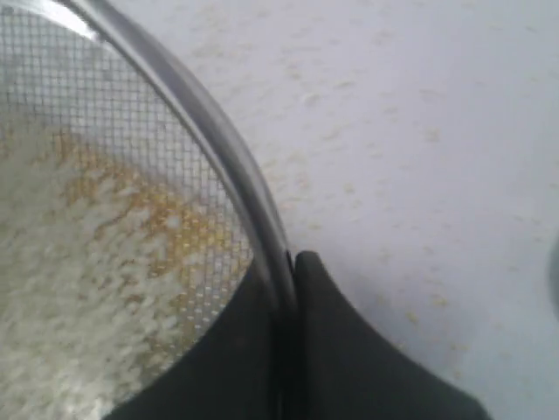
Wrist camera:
Distance from the spot at column 344, row 339 to the table seen at column 419, row 132?
Answer:
123 millimeters
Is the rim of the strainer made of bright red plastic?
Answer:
No, it's shiny grey metal.
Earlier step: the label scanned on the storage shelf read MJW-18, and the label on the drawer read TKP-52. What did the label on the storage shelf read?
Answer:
The storage shelf label read MJW-18.
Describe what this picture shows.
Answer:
A dark gripper is at the metal rim of a fine mesh strainer with brownish stains, above a pale, speckled surface.
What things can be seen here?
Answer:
A mesh strainer, dark gripper fingers, a pale surface
